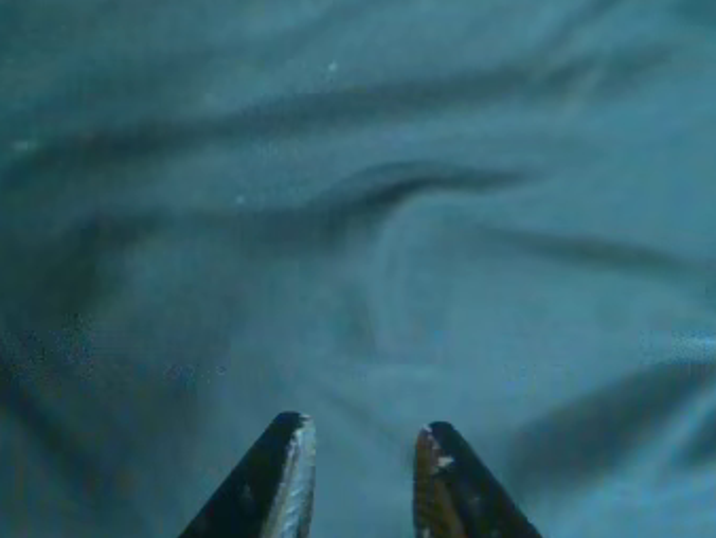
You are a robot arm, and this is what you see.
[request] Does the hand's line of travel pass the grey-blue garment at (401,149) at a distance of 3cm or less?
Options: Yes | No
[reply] Yes
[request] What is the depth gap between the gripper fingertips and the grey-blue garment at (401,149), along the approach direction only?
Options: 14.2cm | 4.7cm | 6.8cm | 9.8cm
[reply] 14.2cm
